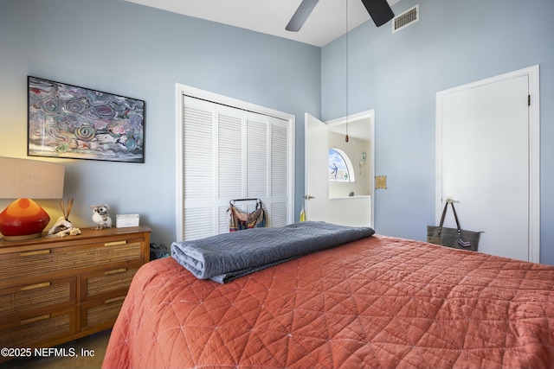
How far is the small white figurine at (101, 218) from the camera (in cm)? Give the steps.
Edges: (100, 204), (100, 229)
Physical size ~ 20.3 cm
Size in the image = 229 - 204 = 25 px
Focal length ~ 240 px
Depth = focal length * physical size / size in the image = 240 * 20.3 / 25 = 194.9 cm
